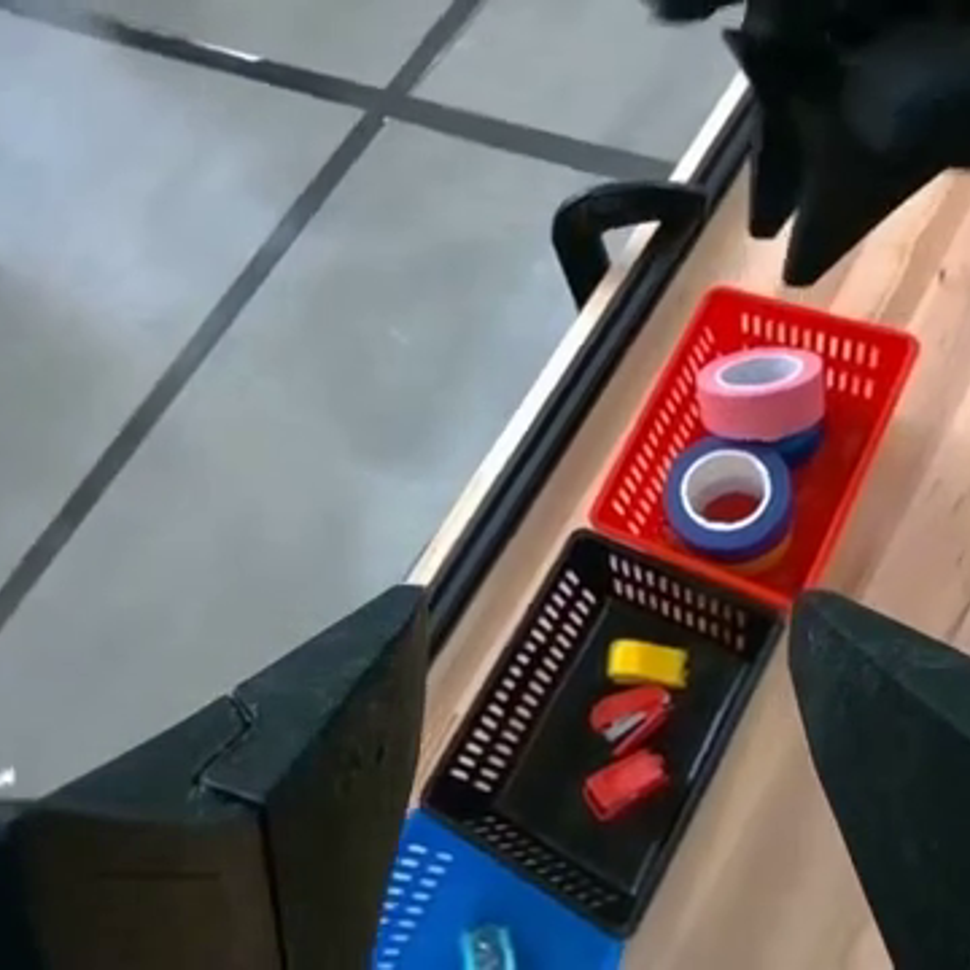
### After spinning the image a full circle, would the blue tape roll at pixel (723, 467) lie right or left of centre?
Right.

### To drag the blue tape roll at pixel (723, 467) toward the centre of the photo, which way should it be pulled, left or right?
Left.

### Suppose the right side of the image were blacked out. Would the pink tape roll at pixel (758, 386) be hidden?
Yes.

